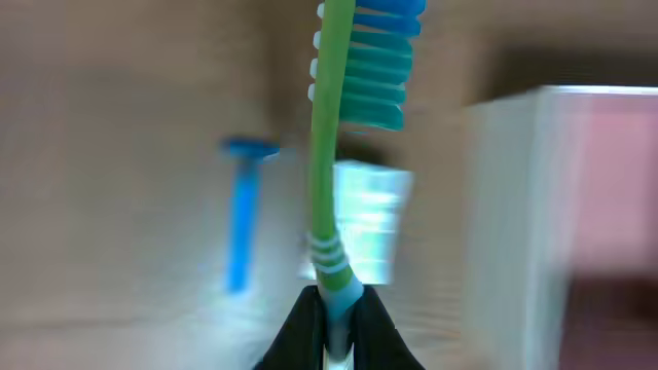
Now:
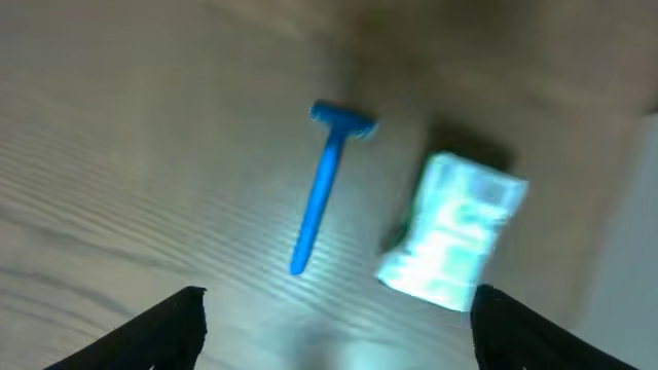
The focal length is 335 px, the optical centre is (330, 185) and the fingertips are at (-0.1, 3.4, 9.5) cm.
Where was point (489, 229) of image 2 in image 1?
[392, 213]
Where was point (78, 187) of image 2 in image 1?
out of view
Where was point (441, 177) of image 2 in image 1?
[347, 181]
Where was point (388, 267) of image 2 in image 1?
[308, 265]
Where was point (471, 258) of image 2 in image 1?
[382, 238]
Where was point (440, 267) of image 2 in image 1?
[360, 252]
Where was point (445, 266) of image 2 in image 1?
[364, 250]
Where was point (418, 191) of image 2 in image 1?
[333, 195]
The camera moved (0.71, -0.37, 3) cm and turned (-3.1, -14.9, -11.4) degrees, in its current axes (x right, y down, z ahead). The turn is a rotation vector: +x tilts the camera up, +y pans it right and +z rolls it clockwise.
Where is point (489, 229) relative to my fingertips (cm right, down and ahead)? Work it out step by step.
Match in image 1: (392, 213)
Lens distortion: small, but the shift is too small to rely on once the turn is undone
Estimated depth ≈ 18.7 cm
Right of the camera = (x - centre x) * depth / focal length = (489 - 330) * 18.7 / 335 = 8.9 cm
Down from the camera = (y - centre y) * depth / focal length = (229 - 185) * 18.7 / 335 = 2.5 cm
Offset = (right, down, depth) - fingertips = (8.9, 2.5, 18.7) - (-0.1, 3.4, 9.5) = (9.0, -0.9, 9.2) cm
Between the fingers? no
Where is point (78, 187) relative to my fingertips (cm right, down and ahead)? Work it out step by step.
Match in image 1: out of view, so can't triangulate
Estimated depth ≈ 25.1 cm
Right of the camera ≈ -19.1 cm
Down from the camera ≈ 0.1 cm
Offset = (right, down, depth) - fingertips = (-19.1, 0.1, 25.1) - (-0.1, 3.4, 9.5) = (-19.0, -3.3, 15.6) cm
Between the fingers? no
